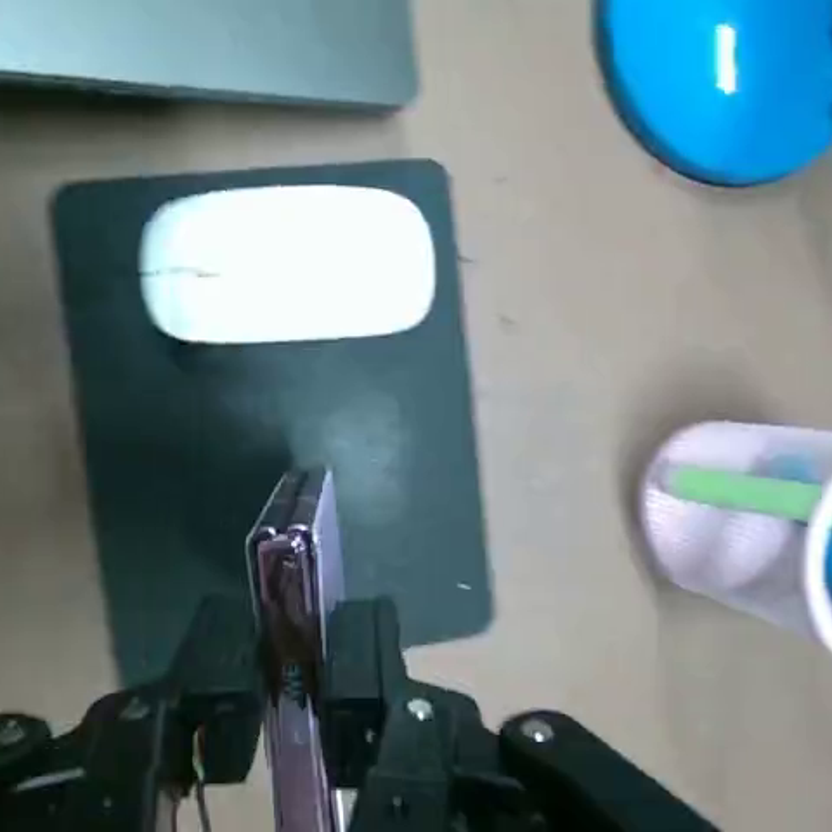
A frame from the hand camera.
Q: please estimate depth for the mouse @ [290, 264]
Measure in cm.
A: Close to 24.9 centimeters.
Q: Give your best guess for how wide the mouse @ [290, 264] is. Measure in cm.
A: I'd estimate 5.7 centimeters.
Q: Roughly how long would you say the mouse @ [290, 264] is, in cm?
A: 11.5 centimeters or so.
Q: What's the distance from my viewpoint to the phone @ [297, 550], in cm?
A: Somewhere near 12.9 centimeters.
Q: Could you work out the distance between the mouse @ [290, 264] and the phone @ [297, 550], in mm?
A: Close to 147 millimeters.
